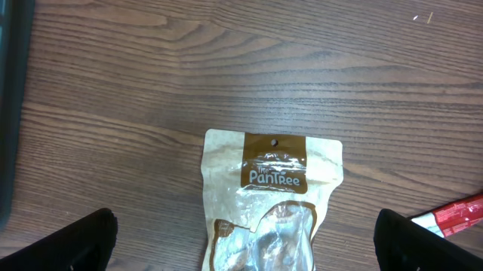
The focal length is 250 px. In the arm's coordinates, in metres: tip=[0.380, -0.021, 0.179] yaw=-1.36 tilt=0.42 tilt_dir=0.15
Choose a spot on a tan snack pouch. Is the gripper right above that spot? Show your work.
Tan snack pouch: at (274, 173)
Where the gripper would land: (237, 162)
Offset right in the image ≈ 0.039 m
Offset up in the image ≈ -0.012 m
Image right, in the arm's axes = (cos(yaw), sin(yaw)) = (cos(-1.36), sin(-1.36)) = (0.209, -0.978)
Image up, in the arm's axes = (-sin(yaw), cos(yaw)) = (0.978, 0.209)
Move = offset right * image right + offset up * image up = 0.039 * (0.209, -0.978) + (-0.012) * (0.978, 0.209) = (-0.004, -0.041) m
New position = tip + move = (0.380, -0.021) + (-0.004, -0.041) = (0.376, -0.062) m
Length of the move = sqrt((-0.004)^2 + (-0.041)^2) = 0.041 m
Lined up (within 0.02 m)? 0.041 >= 0.02, so no
